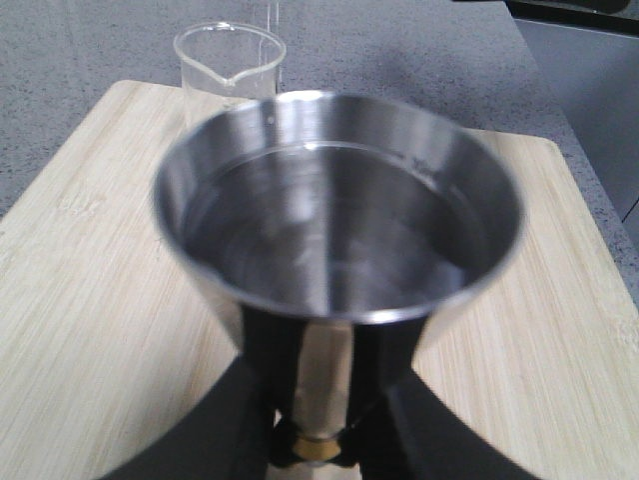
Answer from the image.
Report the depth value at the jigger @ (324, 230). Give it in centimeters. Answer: 10.2 centimeters.
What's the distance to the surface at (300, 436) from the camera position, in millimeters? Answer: 94 millimeters.
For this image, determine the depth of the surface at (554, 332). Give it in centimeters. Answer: 20.8 centimeters.
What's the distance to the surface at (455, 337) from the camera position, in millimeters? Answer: 199 millimeters.
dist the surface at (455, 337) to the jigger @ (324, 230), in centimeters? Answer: 12.0 centimeters.
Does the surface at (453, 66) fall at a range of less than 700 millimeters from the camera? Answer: Yes.
